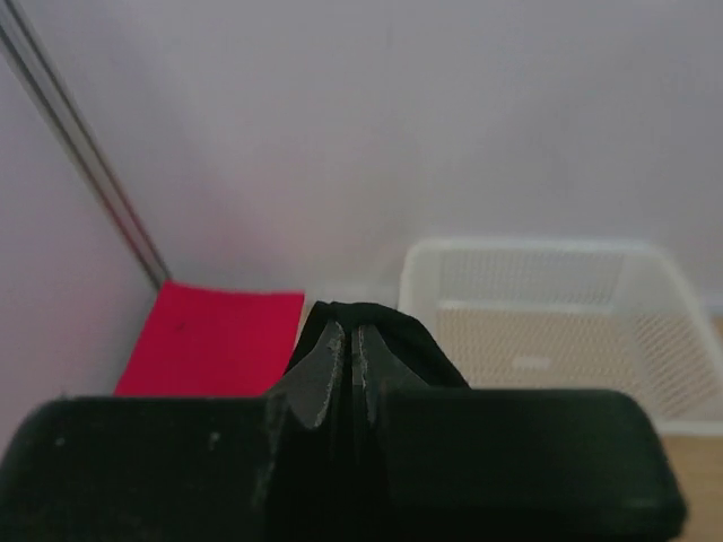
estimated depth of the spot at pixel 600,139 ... 48.8 cm.
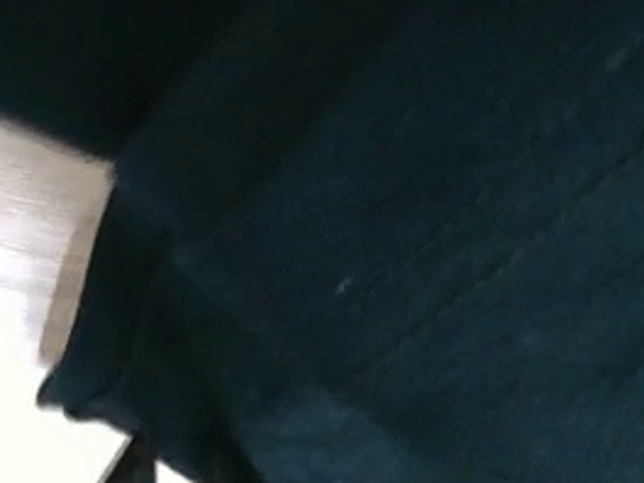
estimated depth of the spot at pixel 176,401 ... 14.2 cm.
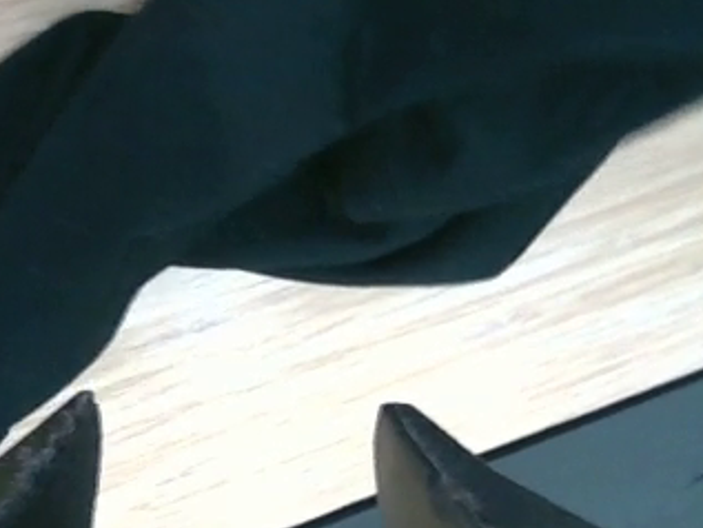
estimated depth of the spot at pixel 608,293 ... 33.8 cm.
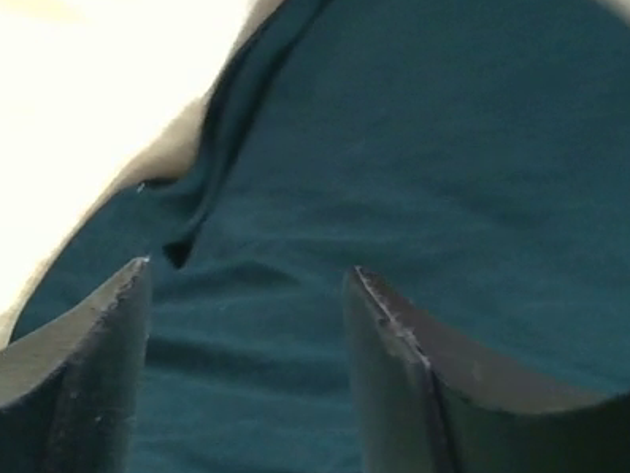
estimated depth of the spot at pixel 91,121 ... 19.8 cm.
